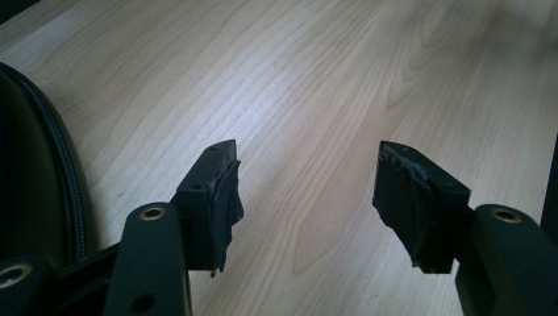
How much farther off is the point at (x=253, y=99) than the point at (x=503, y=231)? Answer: 116 mm
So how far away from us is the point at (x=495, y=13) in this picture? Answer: 270 mm
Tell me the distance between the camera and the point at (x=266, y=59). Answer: 191 mm
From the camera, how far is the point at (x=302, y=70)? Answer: 194 mm
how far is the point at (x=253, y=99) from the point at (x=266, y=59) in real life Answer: 33 mm
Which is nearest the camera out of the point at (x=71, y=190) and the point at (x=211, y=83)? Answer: the point at (x=71, y=190)
